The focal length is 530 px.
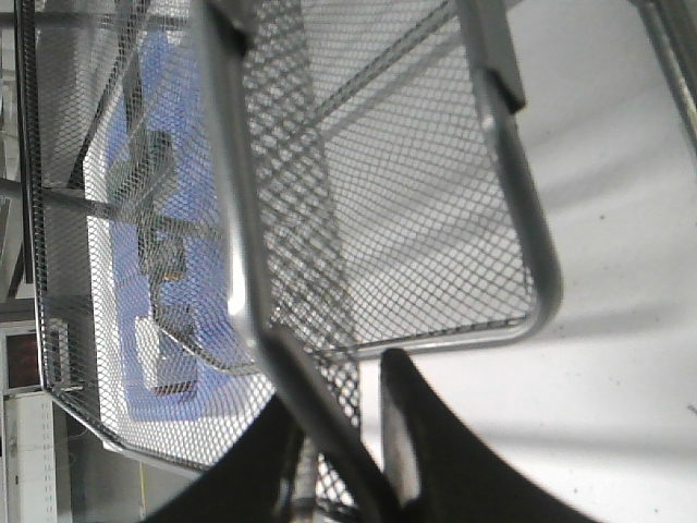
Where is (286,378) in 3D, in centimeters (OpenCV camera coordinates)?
(-0.7, 1.7, 6.8)

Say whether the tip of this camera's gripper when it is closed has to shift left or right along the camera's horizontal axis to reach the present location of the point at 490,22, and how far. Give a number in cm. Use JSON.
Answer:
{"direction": "right", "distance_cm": 2.3}

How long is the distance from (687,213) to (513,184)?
0.060 m

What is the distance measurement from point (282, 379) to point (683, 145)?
0.120 meters

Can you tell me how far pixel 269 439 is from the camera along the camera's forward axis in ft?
0.260

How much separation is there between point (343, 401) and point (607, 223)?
10.1cm

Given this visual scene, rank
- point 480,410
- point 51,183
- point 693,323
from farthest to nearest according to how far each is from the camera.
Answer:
point 51,183
point 480,410
point 693,323

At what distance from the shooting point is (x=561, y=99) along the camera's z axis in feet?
0.520

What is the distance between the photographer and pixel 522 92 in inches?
3.99

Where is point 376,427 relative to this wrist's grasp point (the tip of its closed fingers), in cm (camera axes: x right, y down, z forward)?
(1.1, 4.7, 12.1)

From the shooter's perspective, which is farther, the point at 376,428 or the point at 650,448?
the point at 376,428

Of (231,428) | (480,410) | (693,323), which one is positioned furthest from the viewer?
(231,428)

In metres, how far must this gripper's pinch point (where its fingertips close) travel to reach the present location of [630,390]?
0.080

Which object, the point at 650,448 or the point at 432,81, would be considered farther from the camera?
the point at 432,81

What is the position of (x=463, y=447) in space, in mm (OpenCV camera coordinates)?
(17, 28, 76)

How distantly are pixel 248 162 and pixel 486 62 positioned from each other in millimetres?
52

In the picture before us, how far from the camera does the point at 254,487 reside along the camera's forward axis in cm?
6.7

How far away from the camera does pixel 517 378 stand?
0.571ft

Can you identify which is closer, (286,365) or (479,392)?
(286,365)

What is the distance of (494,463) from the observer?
72 millimetres

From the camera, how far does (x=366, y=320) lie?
9.07 inches

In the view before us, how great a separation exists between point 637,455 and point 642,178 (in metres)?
0.074

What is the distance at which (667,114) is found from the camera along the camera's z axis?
13.6 centimetres

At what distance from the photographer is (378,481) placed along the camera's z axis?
0.078 metres

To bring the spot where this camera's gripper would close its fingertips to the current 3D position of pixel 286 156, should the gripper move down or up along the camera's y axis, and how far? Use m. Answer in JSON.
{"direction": "up", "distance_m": 0.048}

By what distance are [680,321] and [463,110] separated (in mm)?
92

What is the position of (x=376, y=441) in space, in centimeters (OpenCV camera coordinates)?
(1.3, 8.2, 22.9)
